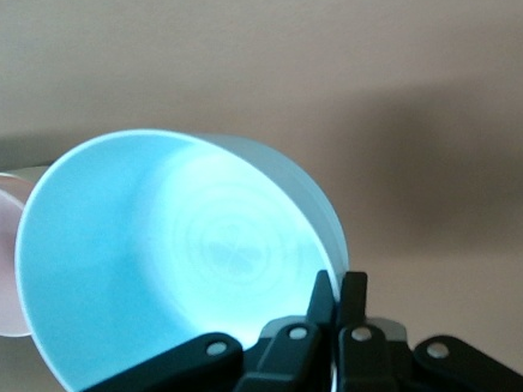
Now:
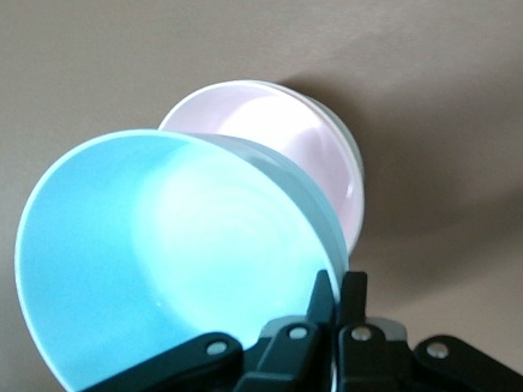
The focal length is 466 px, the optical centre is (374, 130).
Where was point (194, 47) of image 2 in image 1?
[11, 115]
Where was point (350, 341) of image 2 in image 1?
on the gripper
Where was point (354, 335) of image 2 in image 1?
on the gripper
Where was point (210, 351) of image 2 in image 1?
on the gripper
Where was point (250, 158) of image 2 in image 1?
moved
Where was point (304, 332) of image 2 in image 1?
on the gripper
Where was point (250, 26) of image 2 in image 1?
[53, 117]
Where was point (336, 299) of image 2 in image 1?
on the gripper
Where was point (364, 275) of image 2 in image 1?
on the gripper
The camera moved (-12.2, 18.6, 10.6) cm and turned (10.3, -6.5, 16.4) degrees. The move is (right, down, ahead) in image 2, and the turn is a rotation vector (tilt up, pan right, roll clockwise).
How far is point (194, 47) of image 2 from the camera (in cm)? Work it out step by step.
Same point in image 1: (11, 115)
Lens distortion: too large to triangulate
Depth ≈ 28.8 cm
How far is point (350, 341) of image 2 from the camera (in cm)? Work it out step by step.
Same point in image 1: it moves with the camera, so can't triangulate
Depth ≈ 11.3 cm
